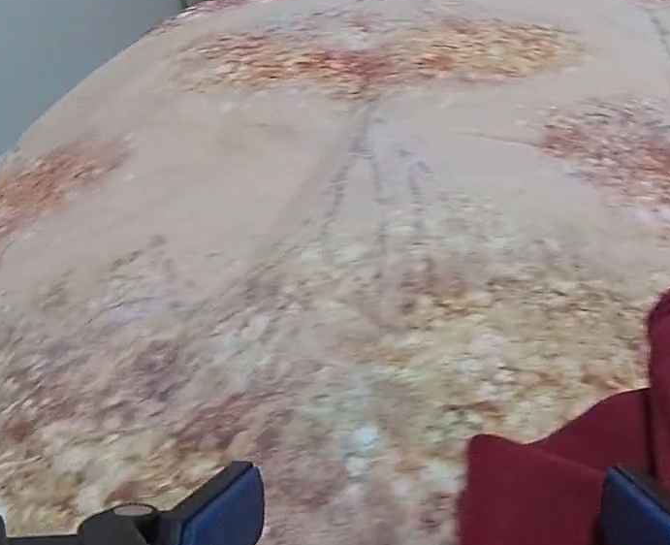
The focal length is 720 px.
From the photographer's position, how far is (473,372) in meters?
0.229

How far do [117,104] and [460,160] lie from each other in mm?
267

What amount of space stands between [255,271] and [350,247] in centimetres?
4.1

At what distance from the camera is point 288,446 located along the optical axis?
0.210 metres

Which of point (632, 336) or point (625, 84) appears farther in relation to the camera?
point (625, 84)

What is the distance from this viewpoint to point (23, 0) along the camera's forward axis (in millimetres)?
1687

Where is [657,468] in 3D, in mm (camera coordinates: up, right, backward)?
(-49, 79, -161)

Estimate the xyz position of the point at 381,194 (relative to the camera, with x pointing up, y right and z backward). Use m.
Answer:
(0.037, 0.022, -0.339)

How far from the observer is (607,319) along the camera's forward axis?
0.252 metres

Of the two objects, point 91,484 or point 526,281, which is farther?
point 526,281

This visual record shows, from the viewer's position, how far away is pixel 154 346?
272 mm

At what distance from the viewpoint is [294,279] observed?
29.0cm

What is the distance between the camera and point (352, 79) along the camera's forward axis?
46.7cm

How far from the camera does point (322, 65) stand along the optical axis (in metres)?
0.491

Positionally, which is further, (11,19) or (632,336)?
(11,19)

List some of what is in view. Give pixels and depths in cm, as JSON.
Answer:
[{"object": "floral peach bedspread", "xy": [427, 211], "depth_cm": 31.9}]

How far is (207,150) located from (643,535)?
1.129 feet

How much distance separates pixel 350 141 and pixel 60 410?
219mm
